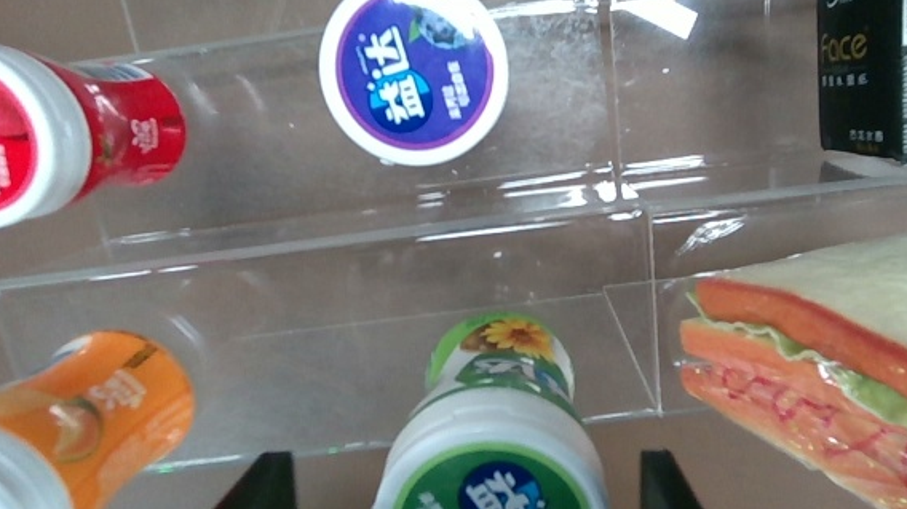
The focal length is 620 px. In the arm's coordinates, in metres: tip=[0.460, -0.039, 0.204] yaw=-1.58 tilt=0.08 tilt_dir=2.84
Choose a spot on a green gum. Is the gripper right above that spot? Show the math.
Green gum: pixel (492, 490)
Going straight down, the gripper lands at: (473, 459)
Error right in the picture ≈ 0.006 m
Error up in the picture ≈ 0.002 m
Picture right, in the arm's axes = (cos(yaw), sin(yaw)) = (cos(-1.58), sin(-1.58)) = (-0.009, -1.000)
Picture up, in the arm's axes = (-sin(yaw), cos(yaw)) = (1.000, -0.009)
Move = error right · picture right + error up · picture up = 0.006 · (-0.009, -1.000) + 0.002 · (1.000, -0.009) = (0.002, -0.006) m
New position = tip + move = (0.460, -0.039) + (0.002, -0.006) = (0.462, -0.045) m
Distance to move = √(0.002² + (-0.006)²) = 0.006 m
Lined up (within 0.02 m)? 0.006 < 0.02, so yes
